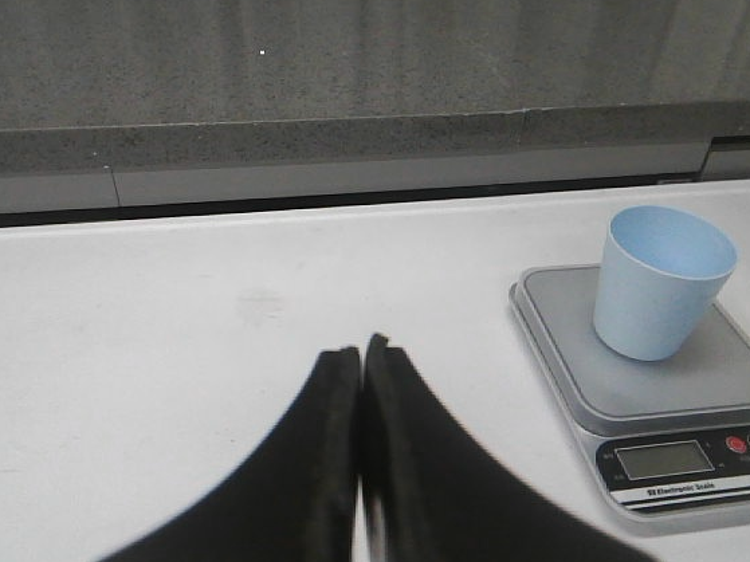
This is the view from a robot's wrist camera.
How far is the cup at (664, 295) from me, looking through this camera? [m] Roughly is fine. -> 0.39
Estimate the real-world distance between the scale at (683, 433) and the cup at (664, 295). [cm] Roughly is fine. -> 9
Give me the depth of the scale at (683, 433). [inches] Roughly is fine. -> 16
